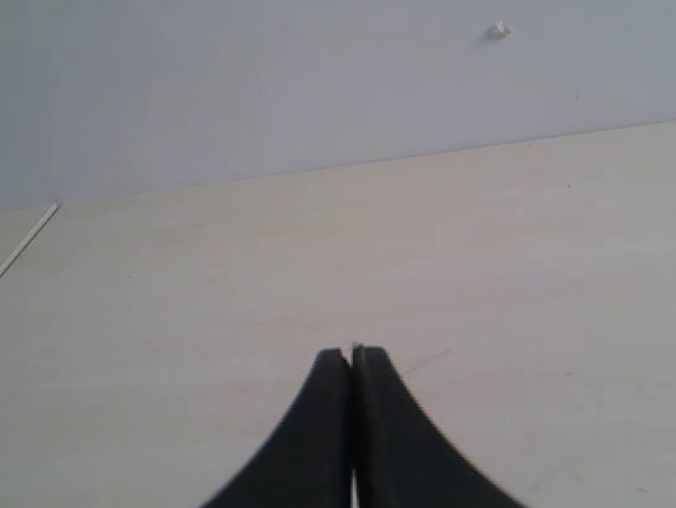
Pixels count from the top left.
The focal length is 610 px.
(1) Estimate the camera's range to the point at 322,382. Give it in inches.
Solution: about 4.0 inches
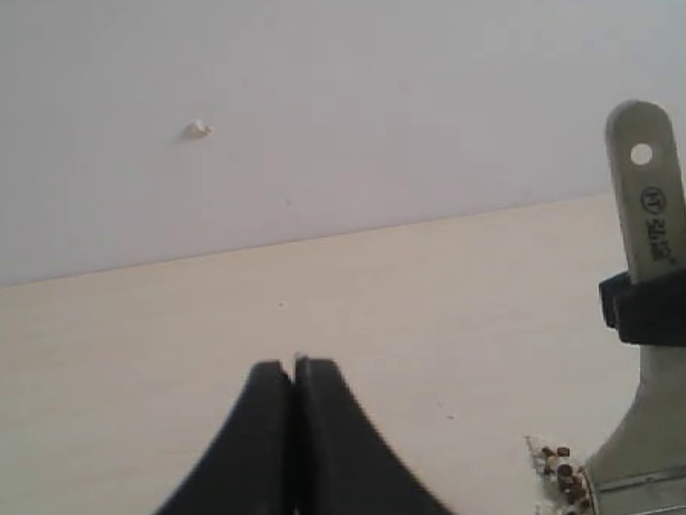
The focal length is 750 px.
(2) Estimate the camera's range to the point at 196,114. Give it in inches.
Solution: about 26.2 inches
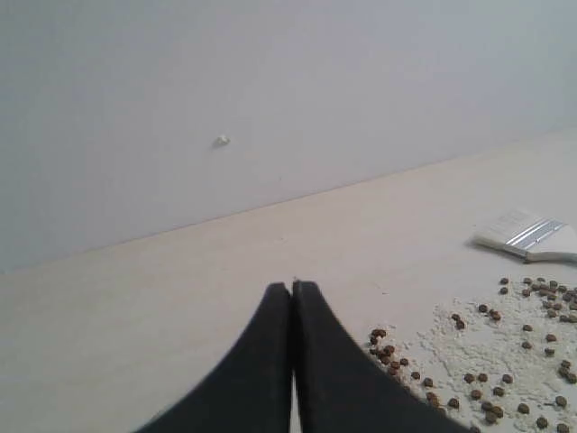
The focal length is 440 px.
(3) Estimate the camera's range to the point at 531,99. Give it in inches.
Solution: about 33.7 inches
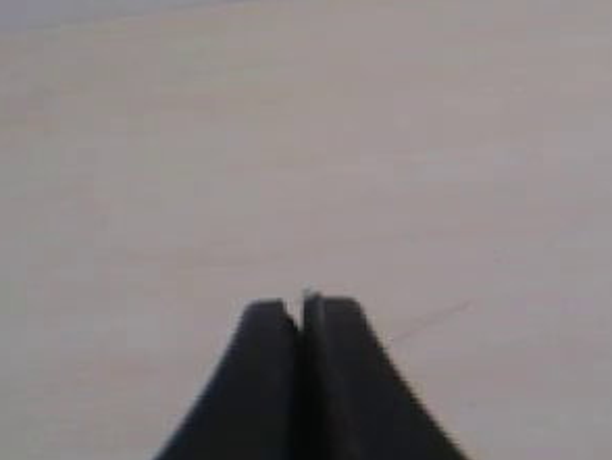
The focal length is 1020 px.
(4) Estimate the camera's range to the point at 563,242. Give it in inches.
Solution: about 17.4 inches
